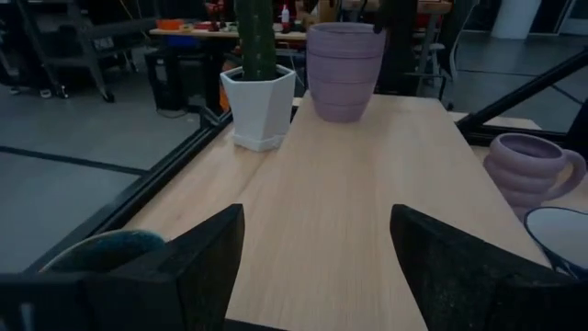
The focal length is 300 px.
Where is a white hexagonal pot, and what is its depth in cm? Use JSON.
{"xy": [260, 99], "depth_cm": 53.3}
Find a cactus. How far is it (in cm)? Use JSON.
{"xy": [255, 55], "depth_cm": 53.0}
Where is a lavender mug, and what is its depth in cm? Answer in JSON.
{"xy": [525, 161], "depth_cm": 37.7}
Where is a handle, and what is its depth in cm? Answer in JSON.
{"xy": [574, 157], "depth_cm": 40.0}
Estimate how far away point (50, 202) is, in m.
1.74
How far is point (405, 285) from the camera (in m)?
0.17
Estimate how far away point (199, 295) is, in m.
0.07
